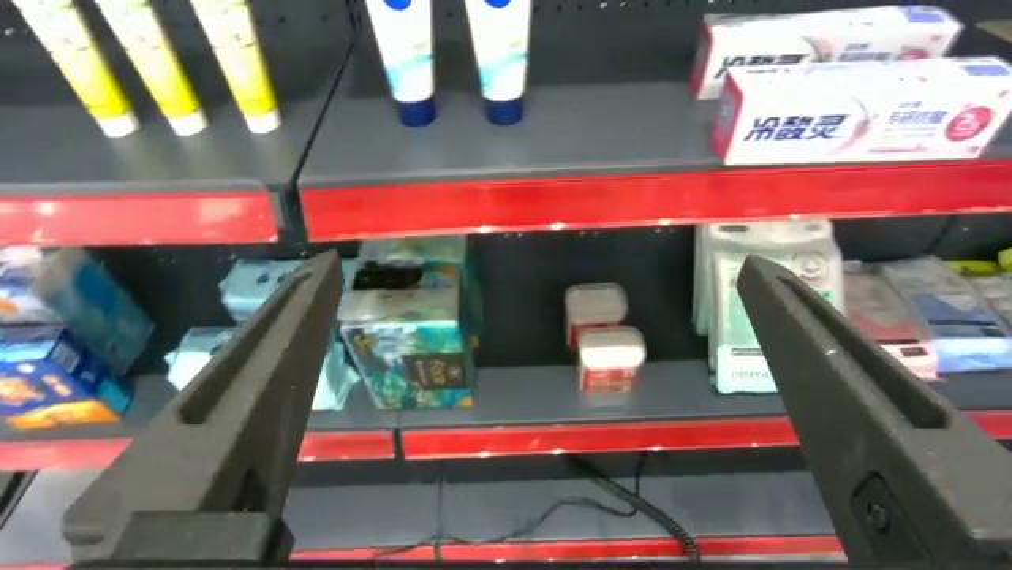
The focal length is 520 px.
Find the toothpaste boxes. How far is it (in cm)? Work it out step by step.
Pixel: (856, 110)
Opposite edges: (860, 62), (863, 161)
Span in pixels = √((863 - 860)² + (161 - 62)²) = 99 px
Physical span ≈ 7.1 cm
Distance from the camera = focal length · physical span / span in pixels = 520 · 7.1 / 99 = 37.3 cm
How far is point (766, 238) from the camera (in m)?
0.71
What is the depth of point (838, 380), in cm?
9.0
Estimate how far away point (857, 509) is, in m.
0.09
